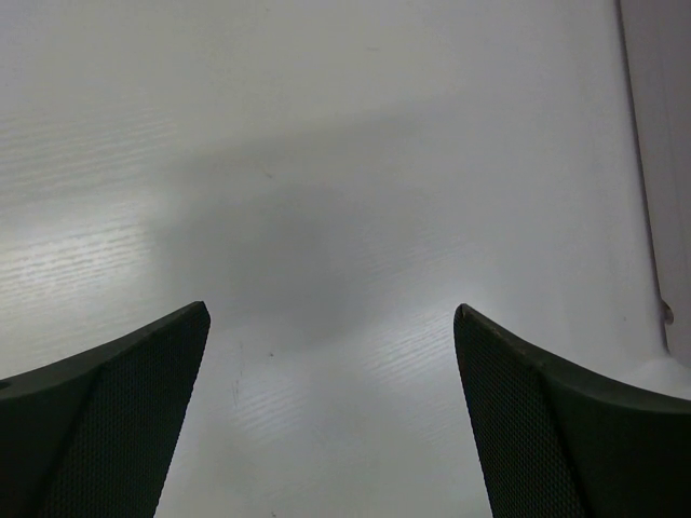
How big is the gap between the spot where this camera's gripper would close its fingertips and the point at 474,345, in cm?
5.2

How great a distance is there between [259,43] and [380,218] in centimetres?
14.5

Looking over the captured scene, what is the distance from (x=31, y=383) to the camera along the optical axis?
77 millimetres

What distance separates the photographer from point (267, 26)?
27.8 cm

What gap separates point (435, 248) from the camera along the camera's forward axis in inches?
13.32

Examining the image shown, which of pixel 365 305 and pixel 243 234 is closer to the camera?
pixel 243 234

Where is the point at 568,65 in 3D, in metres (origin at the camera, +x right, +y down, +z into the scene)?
(0.193, -0.171, 0.363)

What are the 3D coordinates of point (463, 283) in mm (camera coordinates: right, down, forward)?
(98, 17, 350)

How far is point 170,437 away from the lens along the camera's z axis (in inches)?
4.64

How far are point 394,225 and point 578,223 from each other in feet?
0.610

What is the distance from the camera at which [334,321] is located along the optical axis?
0.316 meters

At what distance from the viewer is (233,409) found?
29.8 cm

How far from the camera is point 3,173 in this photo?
239 mm

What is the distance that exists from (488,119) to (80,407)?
0.343 meters

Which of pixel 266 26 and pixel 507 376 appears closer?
pixel 507 376

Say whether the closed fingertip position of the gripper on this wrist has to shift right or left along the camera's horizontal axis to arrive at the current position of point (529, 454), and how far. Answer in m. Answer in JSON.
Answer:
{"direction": "right", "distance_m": 0.044}

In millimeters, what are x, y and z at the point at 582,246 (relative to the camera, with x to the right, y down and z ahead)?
(219, -15, 390)

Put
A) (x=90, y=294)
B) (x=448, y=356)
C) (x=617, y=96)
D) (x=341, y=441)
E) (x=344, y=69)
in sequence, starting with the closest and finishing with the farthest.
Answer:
(x=90, y=294) → (x=344, y=69) → (x=341, y=441) → (x=448, y=356) → (x=617, y=96)

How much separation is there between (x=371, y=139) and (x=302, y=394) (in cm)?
19.5

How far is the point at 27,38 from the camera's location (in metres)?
0.236

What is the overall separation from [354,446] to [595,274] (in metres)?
0.274

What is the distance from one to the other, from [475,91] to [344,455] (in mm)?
306

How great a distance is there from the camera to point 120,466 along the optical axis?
0.092 meters

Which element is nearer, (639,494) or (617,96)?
(639,494)

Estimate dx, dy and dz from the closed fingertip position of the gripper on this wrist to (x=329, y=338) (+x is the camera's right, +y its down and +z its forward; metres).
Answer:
(-0.005, 0.039, 0.166)

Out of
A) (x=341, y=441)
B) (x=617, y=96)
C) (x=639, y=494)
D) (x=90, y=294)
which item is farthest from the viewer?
(x=617, y=96)

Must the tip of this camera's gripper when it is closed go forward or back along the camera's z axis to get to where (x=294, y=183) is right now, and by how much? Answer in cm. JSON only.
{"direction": "forward", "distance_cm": 14.6}
